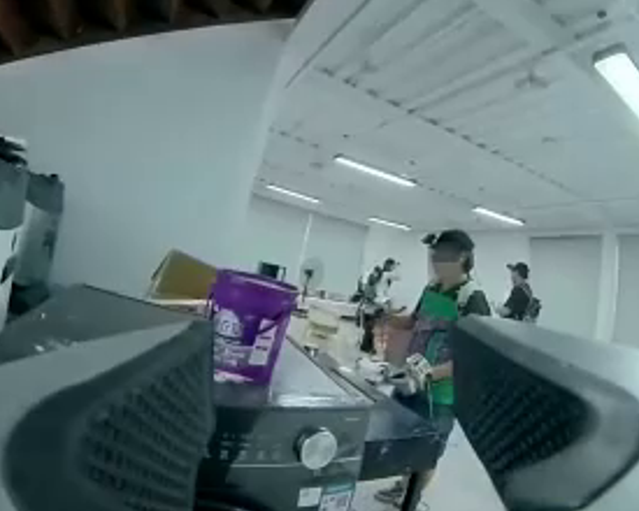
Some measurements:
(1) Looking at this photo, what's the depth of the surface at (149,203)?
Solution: 176.6 centimetres from the camera.
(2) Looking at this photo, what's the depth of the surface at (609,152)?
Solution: 265.2 centimetres from the camera.
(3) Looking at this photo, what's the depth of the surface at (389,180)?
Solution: 449.0 centimetres from the camera.
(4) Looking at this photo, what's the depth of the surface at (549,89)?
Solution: 206.8 centimetres from the camera.
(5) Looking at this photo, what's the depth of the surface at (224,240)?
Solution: 199.8 centimetres from the camera.
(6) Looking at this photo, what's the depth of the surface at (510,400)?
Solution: 7.0 centimetres from the camera.
